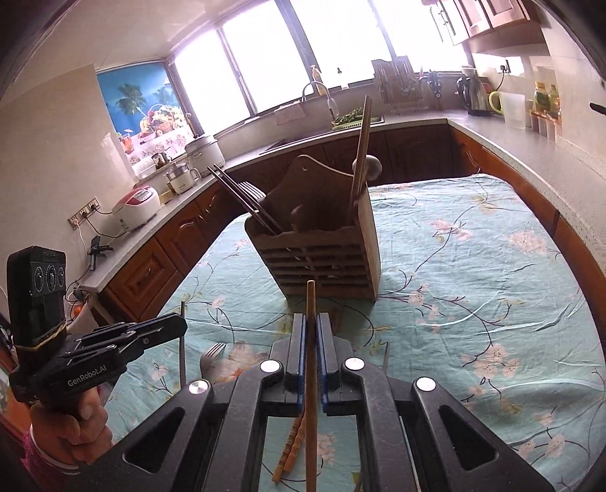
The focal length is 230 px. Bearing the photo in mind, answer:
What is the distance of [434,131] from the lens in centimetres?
94.6

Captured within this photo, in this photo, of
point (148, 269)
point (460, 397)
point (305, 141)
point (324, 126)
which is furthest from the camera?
point (324, 126)

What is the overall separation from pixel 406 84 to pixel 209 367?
5.434 feet

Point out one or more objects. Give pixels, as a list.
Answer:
- wooden chopstick [310, 340]

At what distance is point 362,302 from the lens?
30.1cm

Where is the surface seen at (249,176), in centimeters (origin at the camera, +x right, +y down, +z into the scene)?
(-38.8, -54.4, 144.2)

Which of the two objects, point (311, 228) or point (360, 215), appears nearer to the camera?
point (360, 215)

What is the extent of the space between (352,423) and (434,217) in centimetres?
36.2

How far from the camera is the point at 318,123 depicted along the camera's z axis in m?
1.568

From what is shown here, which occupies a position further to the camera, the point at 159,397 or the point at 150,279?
the point at 150,279

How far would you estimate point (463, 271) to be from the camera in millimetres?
272

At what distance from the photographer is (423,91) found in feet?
3.522

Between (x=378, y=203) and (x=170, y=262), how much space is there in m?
1.064

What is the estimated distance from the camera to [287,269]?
0.314 m

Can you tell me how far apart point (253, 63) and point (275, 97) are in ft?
1.371

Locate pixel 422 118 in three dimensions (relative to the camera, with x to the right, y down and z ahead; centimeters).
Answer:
(59.8, -73.6, 95.2)

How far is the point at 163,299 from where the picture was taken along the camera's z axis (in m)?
1.012

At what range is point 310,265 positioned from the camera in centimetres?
29.0
